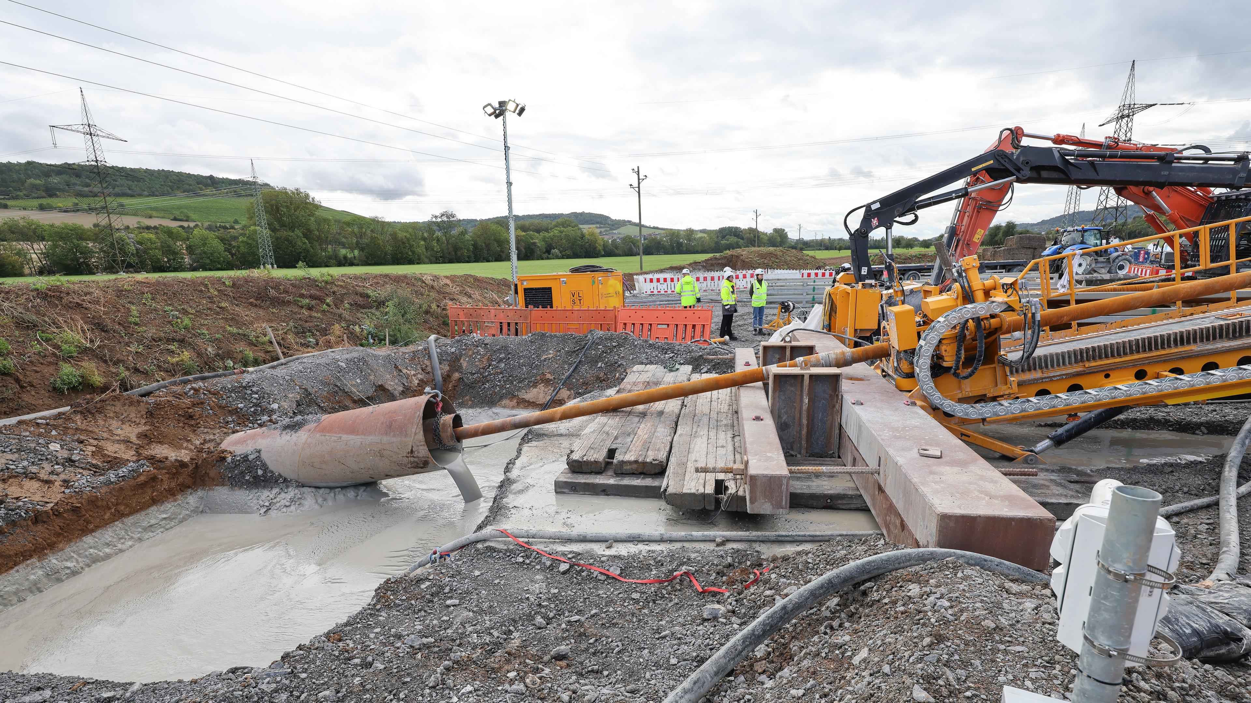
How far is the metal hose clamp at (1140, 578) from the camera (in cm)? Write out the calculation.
Opposite edges: (1097, 566), (1173, 580)
True span ≈ 15.2 cm
Span in the image = √((1173 − 1097)² + (580 − 566)²) = 77 px
Focal length ≈ 590 px
Depth = focal length × true span ÷ span in the image = 590 × 15.2 ÷ 77 = 116.5 cm
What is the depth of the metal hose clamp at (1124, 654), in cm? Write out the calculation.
Opposite edges: (1087, 644), (1179, 646)
True span ≈ 18.9 cm
Span in the image = √((1179 − 1087)² + (646 − 644)²) = 92 px
Depth = focal length × true span ÷ span in the image = 590 × 18.9 ÷ 92 = 121.2 cm
